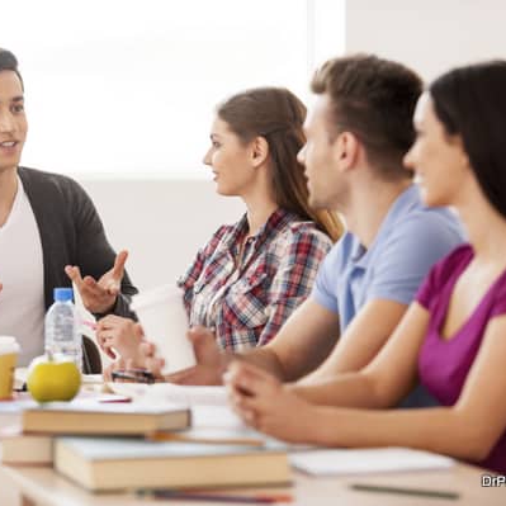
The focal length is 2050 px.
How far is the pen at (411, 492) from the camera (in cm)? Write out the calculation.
Edge pixels: (349, 486), (460, 496)
Real span across the line of sight ≈ 13.7 cm
Span in the image = √((460 - 349)² + (496 - 486)²) = 111 px
Distance from the camera = focal length × real span / span in the image = 2050 × 13.7 / 111 = 253.0 cm
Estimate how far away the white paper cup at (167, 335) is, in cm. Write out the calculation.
Edge pixels: (153, 288), (181, 371)
Real span across the line of sight ≈ 13.2 cm
Span in the image = √((181 - 153)² + (371 - 288)²) = 88 px
Distance from the camera = focal length × real span / span in the image = 2050 × 13.2 / 88 = 307.5 cm
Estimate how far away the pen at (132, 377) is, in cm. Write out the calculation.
Edge pixels: (110, 374), (155, 378)
Real span across the line of sight ≈ 7.7 cm
Span in the image = √((155 - 110)² + (378 - 374)²) = 45 px
Distance from the camera = focal length × real span / span in the image = 2050 × 7.7 / 45 = 350.8 cm
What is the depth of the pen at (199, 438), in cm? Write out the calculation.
Edge pixels: (154, 434), (265, 439)
Real span across the line of sight ≈ 14.3 cm
Span in the image = √((265 - 154)² + (439 - 434)²) = 111 px
Distance from the camera = focal length × real span / span in the image = 2050 × 14.3 / 111 = 264.1 cm
